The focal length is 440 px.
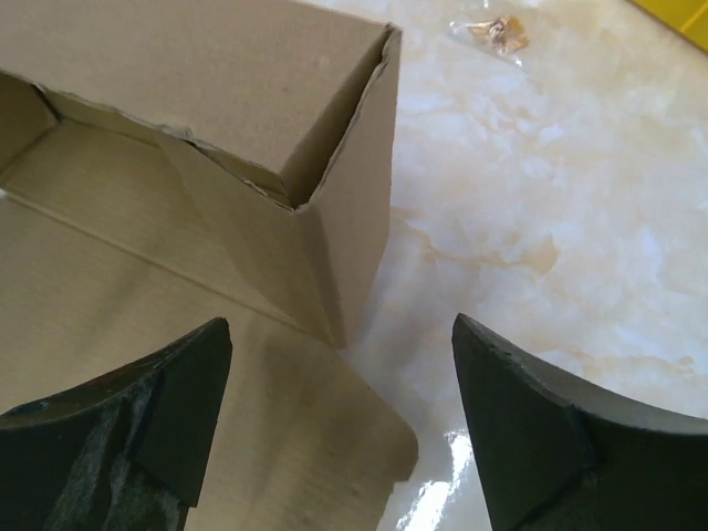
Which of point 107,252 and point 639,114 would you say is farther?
point 639,114

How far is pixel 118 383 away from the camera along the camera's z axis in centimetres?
8.8

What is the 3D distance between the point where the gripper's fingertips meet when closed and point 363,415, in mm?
56

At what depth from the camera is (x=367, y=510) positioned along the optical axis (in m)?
0.175

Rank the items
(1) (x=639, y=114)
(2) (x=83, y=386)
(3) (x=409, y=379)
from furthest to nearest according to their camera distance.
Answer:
(1) (x=639, y=114)
(3) (x=409, y=379)
(2) (x=83, y=386)

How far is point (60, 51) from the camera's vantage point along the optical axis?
110 millimetres

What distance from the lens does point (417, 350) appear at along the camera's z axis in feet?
0.628

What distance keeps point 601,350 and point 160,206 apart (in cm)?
21.4

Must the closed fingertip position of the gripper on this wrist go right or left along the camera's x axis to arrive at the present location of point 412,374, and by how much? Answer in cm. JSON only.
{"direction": "right", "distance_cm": 2.9}

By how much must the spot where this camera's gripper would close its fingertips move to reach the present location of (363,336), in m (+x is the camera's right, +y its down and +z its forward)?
(0.008, 0.010, 0.044)

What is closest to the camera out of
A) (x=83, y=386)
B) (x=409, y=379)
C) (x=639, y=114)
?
(x=83, y=386)

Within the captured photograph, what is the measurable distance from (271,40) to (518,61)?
17.5 centimetres

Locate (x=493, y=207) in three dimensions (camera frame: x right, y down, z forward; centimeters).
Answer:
(6.7, -3.0, 20.8)

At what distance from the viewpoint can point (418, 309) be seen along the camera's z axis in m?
0.196

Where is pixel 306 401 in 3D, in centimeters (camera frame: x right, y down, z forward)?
(-2.0, 5.6, 18.5)

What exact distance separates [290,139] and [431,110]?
0.502 feet

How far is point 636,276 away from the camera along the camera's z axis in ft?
0.658

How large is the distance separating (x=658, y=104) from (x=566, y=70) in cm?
5.0

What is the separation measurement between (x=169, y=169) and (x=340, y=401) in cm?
13.7

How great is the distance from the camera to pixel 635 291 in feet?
0.653

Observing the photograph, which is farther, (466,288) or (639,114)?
(639,114)

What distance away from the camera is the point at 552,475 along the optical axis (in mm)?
81

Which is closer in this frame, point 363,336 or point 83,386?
point 83,386

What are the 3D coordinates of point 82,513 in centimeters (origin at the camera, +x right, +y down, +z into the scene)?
(-4.3, 3.9, 6.8)

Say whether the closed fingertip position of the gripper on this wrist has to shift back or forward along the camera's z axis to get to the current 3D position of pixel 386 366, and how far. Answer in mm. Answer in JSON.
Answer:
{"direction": "forward", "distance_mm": 40}

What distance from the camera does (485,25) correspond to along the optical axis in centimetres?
23.3

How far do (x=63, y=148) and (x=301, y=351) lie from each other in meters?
0.156
